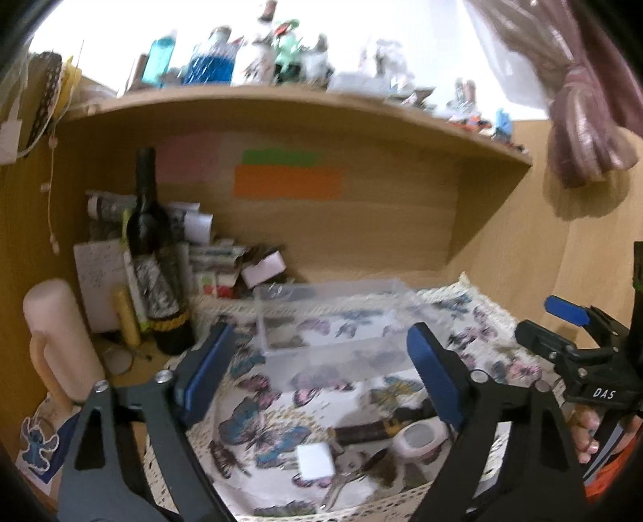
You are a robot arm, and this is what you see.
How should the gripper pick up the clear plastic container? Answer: Grip it gently by one of its side walls so the thin plastic doesn't bend or crack.
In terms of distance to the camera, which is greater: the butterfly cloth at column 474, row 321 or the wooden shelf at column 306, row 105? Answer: the butterfly cloth
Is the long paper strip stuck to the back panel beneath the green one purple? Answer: No, the strip beneath the green one is orange.
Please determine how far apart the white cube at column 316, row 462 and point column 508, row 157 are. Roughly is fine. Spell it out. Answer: fifty-one centimetres
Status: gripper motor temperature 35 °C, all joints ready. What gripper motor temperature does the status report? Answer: The status reports a gripper motor temperature of 35 °C.
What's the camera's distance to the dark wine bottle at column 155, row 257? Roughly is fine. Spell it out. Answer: twenty-five centimetres
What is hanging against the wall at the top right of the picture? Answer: A tied, shiny mauve curtain
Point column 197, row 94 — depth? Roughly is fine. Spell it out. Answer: nineteen centimetres
